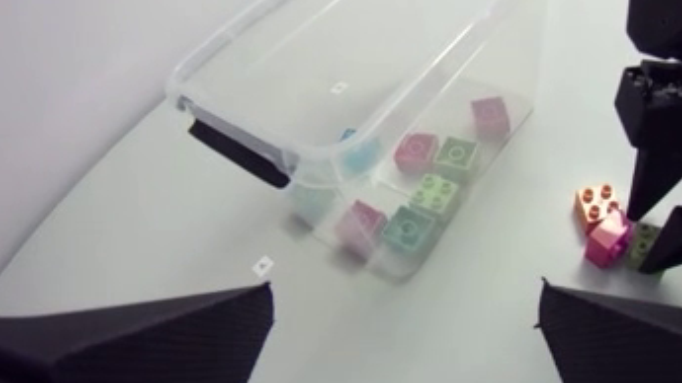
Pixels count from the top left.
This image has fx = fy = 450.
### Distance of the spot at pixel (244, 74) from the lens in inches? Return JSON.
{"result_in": 13.2}

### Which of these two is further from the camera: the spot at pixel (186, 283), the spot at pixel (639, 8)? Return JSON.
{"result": "spot at pixel (186, 283)"}

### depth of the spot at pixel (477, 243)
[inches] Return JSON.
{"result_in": 13.5}

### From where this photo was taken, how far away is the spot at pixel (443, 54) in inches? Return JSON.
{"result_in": 8.6}

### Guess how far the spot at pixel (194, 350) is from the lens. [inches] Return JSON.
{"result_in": 2.9}

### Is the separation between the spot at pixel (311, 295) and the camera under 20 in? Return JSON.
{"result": true}

